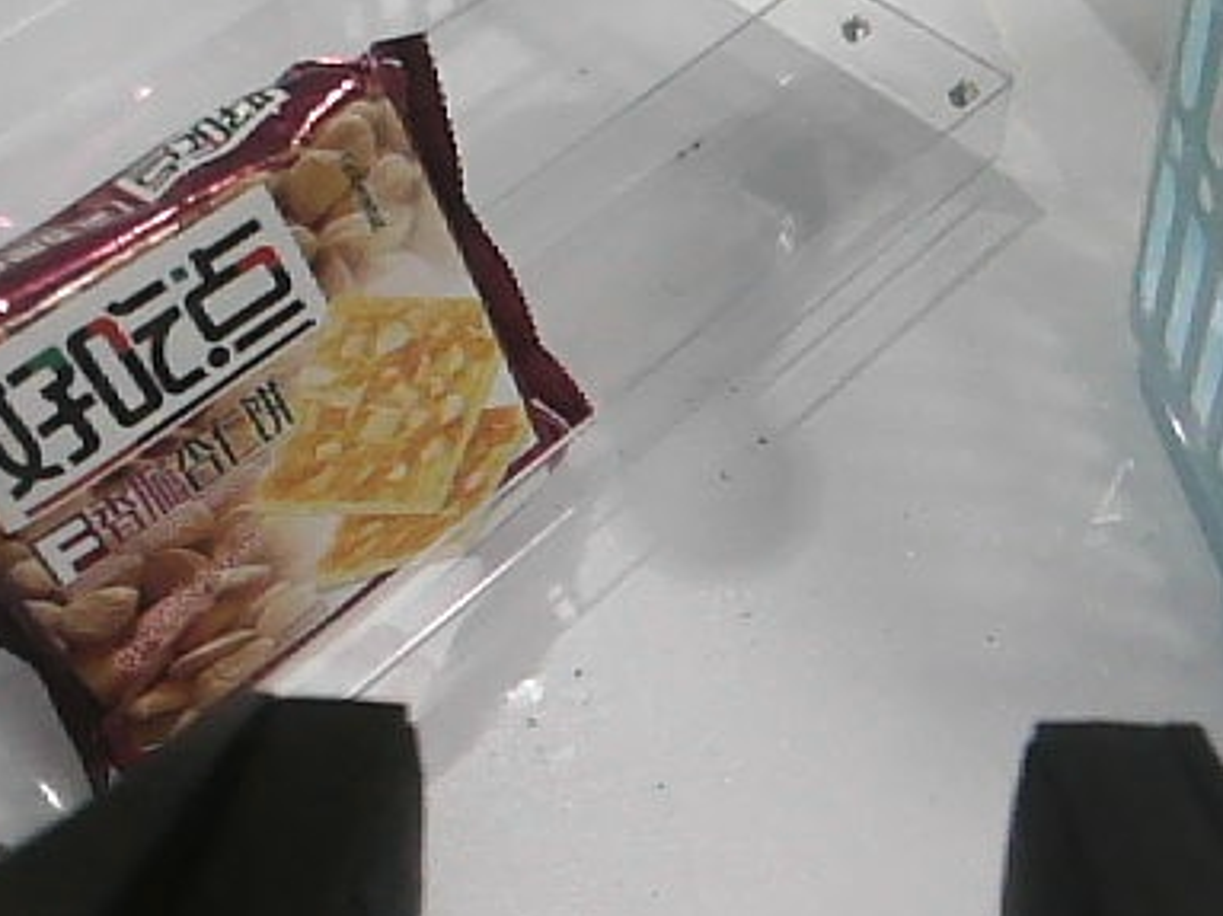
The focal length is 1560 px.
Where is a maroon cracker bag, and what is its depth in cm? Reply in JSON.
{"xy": [209, 400], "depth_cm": 32.7}
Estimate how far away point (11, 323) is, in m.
0.296
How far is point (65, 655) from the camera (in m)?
0.329
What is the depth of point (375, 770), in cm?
10.6
